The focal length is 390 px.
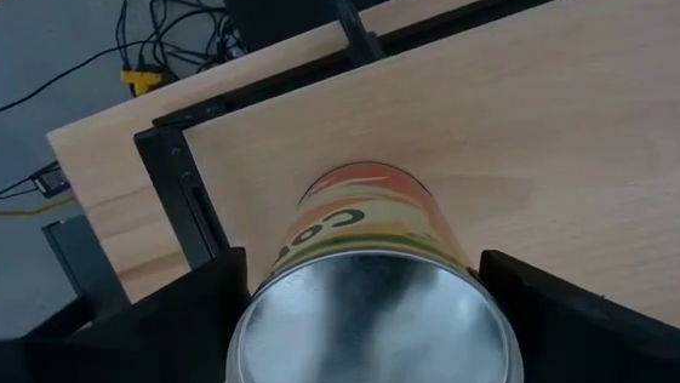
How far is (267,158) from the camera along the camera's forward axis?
0.551 feet

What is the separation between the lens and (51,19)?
1075 millimetres

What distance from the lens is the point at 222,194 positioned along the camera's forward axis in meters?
0.175

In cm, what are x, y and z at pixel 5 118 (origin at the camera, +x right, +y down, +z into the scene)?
(-100.2, -21.9, 115.8)

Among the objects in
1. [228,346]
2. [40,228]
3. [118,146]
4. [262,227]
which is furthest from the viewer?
[40,228]

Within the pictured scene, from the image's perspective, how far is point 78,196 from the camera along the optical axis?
1.129 feet

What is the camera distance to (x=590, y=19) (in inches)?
5.65

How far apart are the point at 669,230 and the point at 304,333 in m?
0.161

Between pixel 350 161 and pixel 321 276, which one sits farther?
pixel 350 161

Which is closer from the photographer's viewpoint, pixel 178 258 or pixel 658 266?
pixel 658 266

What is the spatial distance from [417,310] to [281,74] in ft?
0.793

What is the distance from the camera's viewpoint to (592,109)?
0.495 ft

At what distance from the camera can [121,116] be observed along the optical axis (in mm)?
322

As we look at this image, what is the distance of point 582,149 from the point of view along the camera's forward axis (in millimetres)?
155

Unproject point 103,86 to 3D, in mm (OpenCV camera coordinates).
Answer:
(-675, -299, 1113)

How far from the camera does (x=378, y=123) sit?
0.158 meters

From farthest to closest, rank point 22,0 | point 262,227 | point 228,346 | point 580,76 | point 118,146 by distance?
point 22,0 → point 118,146 → point 262,227 → point 580,76 → point 228,346

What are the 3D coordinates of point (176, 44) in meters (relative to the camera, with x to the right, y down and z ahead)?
(-0.439, -0.394, 1.053)

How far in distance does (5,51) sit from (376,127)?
1413mm

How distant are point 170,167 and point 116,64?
1.143 metres

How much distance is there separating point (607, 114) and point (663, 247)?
0.063 meters

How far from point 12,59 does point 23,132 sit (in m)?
0.207

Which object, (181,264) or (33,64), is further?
(33,64)
